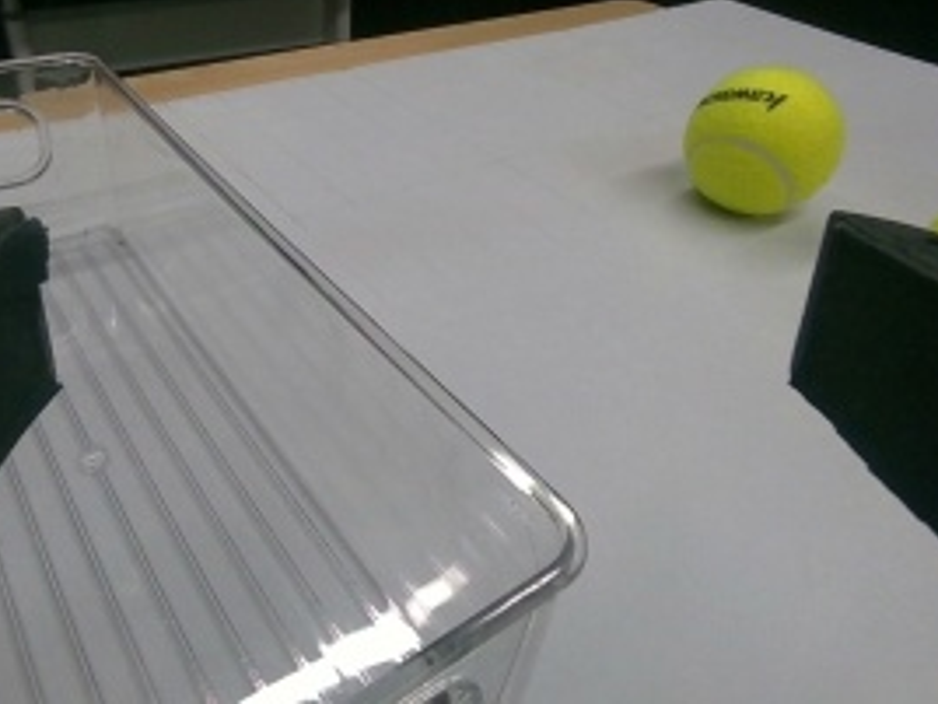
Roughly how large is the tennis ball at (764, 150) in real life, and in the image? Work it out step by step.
Real size ≈ 6.2 cm
Opposite edges: (764, 68), (764, 211)
Size in pixels = 211 - 68 = 143 px
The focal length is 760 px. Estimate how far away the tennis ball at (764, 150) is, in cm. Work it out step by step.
Distance from the camera = focal length · real size / size in pixels = 760 · 6.2 / 143 = 33.0 cm
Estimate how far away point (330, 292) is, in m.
0.162
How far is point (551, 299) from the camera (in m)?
0.287
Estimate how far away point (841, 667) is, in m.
0.172
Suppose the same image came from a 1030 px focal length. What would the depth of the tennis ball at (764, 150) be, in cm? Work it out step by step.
Distance from the camera = focal length · real size / size in pixels = 1030 · 6.2 / 143 = 44.7 cm
